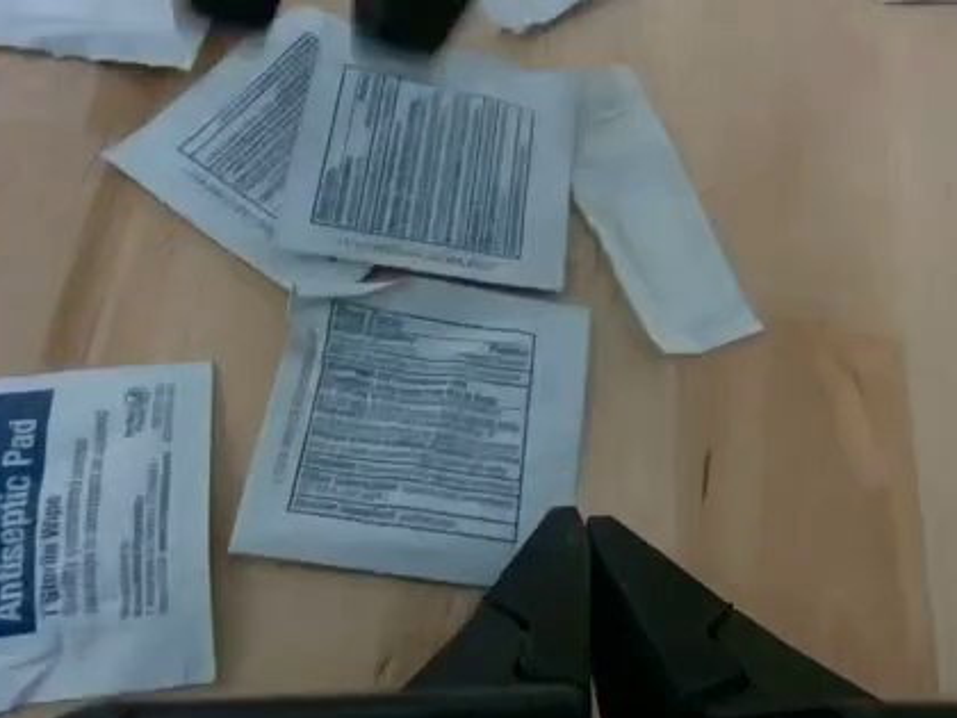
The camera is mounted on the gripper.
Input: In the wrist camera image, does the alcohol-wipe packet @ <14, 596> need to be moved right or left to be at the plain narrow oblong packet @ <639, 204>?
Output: Right
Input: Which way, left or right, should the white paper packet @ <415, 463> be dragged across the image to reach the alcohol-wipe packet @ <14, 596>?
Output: Left
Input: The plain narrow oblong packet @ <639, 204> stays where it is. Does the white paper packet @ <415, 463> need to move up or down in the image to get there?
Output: Up
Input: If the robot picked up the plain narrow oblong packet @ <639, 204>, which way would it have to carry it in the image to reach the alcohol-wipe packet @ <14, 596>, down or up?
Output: Down
